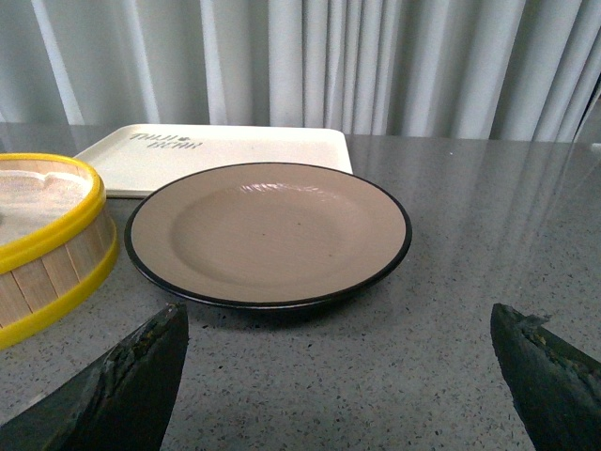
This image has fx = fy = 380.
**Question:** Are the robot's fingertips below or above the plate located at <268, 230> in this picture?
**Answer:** below

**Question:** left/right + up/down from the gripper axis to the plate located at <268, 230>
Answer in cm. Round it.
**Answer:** 4 centimetres to the left, 10 centimetres down

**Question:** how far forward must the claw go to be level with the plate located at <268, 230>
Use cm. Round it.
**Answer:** about 22 centimetres

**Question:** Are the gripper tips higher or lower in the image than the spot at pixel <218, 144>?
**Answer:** lower

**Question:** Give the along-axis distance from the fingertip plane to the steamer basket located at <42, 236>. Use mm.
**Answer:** about 129 millimetres

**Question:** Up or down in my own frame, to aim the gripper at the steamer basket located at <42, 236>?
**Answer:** down

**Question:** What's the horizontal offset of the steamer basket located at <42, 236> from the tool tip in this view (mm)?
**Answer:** 175 millimetres to the left

